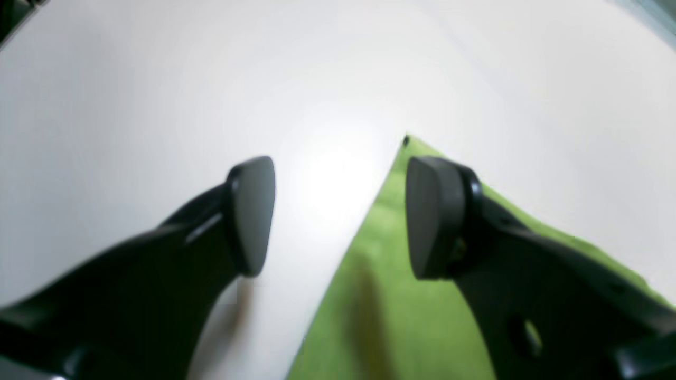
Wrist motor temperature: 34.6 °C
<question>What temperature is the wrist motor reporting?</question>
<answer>The wrist motor is reporting 34.6 °C.</answer>
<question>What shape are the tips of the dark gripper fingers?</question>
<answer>They are blunt with rounded corners.</answer>
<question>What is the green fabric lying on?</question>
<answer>A pale, plain surface</answer>
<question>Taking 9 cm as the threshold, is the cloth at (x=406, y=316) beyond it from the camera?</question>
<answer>Yep</answer>
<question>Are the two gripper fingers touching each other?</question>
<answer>No, there's a gap between them</answer>
